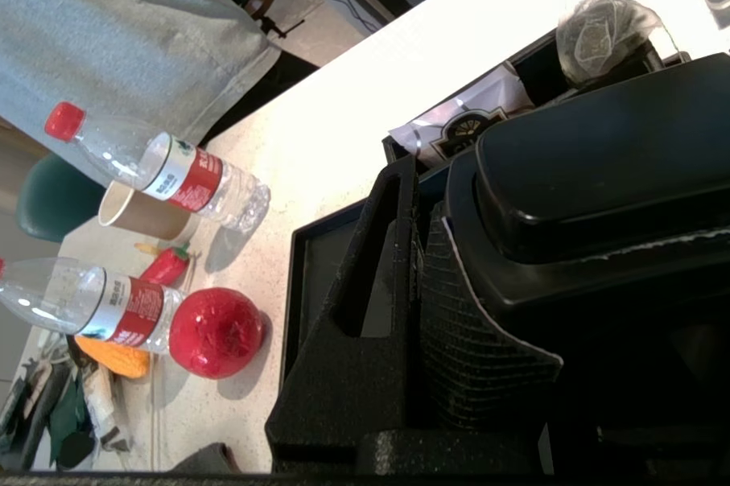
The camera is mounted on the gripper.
Quick check: width of the red fruit at pixel <217, 322>? -> 77 mm
which one is more distant the paper cup or the red fruit at pixel <217, 322> -> the paper cup
